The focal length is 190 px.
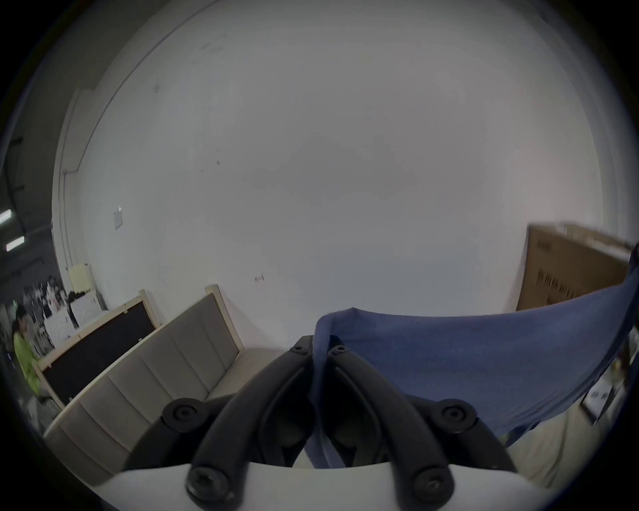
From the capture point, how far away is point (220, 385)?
64.9cm

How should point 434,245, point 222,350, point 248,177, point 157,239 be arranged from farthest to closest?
1. point 157,239
2. point 222,350
3. point 248,177
4. point 434,245

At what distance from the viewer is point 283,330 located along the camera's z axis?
858 millimetres

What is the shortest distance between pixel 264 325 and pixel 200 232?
56.2cm

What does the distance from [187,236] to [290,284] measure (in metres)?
0.616

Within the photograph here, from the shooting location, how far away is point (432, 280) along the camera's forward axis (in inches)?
25.94

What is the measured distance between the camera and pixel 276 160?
2.145 feet

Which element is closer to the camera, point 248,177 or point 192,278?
point 248,177

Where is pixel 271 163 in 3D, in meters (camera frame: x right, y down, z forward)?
(-0.185, -0.357, 0.660)

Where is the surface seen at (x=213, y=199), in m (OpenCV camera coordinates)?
(-0.482, -0.258, 0.748)

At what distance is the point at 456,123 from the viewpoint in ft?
1.546

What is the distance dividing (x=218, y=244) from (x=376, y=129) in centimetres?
81.5

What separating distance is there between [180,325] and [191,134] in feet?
2.964

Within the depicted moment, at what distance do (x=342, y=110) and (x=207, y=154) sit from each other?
0.621m

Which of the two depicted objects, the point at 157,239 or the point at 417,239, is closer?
the point at 417,239

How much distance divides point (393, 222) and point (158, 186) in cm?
125.3

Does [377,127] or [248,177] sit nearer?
[377,127]

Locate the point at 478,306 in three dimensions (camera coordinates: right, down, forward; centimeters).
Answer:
(71.3, 22.7, 63.9)

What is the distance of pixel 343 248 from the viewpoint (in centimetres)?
69.7

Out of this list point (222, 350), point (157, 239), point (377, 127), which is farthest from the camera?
point (157, 239)

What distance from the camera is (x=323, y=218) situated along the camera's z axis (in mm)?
681

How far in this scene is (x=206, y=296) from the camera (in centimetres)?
77.4

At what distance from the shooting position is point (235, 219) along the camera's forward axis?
75.1 cm
